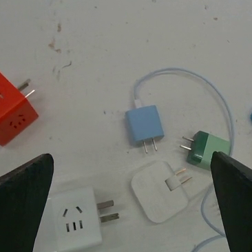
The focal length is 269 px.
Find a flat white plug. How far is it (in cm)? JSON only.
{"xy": [160, 191], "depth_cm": 32.4}
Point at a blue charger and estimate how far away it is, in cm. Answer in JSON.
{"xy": [143, 126], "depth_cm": 33.9}
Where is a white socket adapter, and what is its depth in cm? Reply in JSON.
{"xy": [71, 220], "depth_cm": 25.9}
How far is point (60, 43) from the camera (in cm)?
39.7
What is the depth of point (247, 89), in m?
0.407
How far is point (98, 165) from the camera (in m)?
0.340
